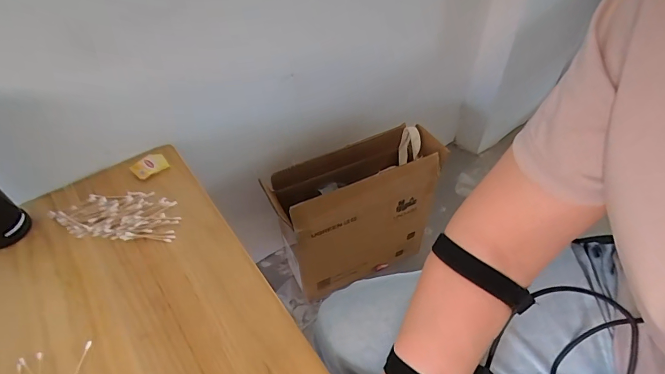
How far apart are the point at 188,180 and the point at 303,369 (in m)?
0.362

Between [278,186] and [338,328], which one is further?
[278,186]

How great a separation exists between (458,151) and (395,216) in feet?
2.013

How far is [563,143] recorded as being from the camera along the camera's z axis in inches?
10.23

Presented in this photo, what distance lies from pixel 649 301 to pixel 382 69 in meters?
0.870

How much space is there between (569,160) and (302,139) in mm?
791

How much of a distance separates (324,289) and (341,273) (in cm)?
6.4

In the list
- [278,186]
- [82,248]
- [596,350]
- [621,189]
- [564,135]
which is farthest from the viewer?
[278,186]

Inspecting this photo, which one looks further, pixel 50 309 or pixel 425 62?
pixel 425 62

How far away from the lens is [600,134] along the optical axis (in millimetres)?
240

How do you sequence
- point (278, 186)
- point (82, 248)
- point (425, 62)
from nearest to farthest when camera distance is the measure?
point (82, 248) < point (278, 186) < point (425, 62)

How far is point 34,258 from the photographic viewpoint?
1.750 ft

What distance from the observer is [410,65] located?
1067mm

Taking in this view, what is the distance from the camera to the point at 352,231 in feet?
2.867

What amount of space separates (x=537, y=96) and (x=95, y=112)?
1380 millimetres

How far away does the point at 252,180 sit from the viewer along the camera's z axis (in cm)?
91.5

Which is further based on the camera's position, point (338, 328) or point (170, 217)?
point (170, 217)

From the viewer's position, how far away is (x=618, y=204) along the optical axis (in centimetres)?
23.7

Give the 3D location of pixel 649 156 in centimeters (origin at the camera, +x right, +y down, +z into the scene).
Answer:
(18.9, -1.8, 22.1)

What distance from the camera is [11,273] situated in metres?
0.519

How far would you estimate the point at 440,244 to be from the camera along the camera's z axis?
1.217 ft

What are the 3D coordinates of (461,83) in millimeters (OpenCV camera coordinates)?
(412, -330, 1185)

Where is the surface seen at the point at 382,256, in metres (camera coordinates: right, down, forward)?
(0.139, 0.192, 1.027)
